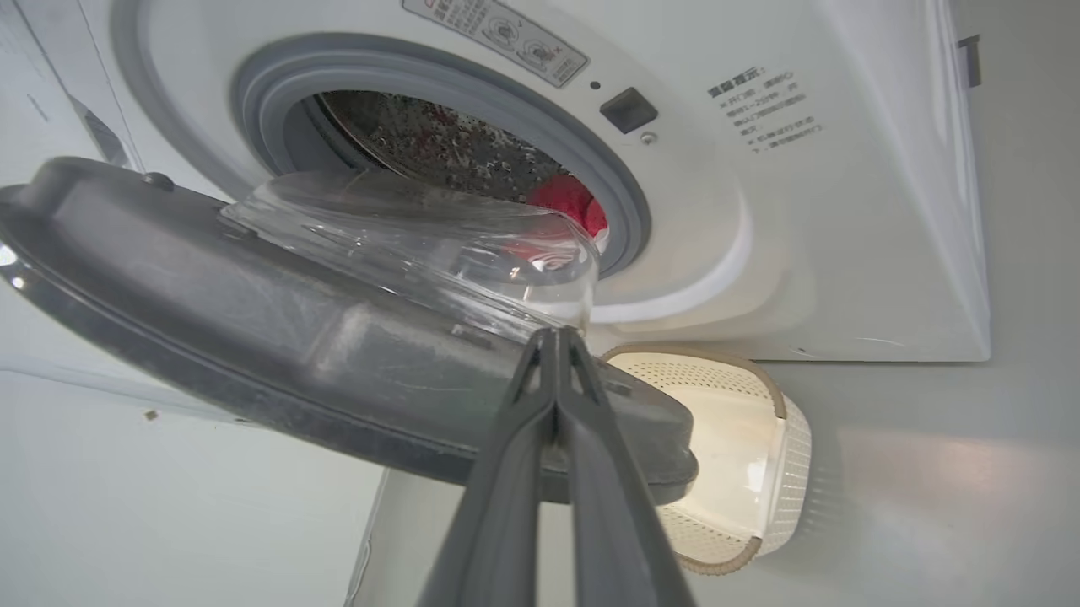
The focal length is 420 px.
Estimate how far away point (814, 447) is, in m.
0.502
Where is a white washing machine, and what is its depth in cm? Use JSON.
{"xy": [737, 213], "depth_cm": 27.5}
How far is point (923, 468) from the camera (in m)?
0.421
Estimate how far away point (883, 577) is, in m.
0.408
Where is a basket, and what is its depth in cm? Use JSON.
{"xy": [729, 523], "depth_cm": 52.8}
